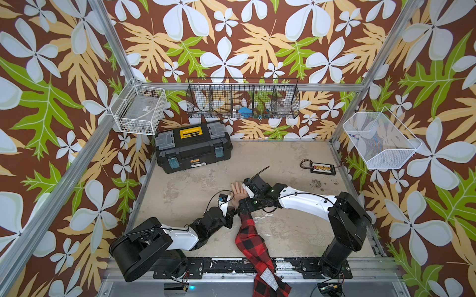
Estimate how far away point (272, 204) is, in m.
0.639
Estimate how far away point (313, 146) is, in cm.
121.2
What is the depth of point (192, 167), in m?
1.069
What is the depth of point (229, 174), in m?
1.065
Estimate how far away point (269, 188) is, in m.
0.707
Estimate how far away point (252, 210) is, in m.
0.777
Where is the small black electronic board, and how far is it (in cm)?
(319, 168), 106.8 cm
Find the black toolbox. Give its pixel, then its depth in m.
(185, 146), 0.966 m
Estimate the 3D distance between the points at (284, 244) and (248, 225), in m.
0.188
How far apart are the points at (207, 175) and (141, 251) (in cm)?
63.4
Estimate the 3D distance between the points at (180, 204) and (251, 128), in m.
0.642
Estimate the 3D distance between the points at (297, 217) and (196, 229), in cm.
50.9
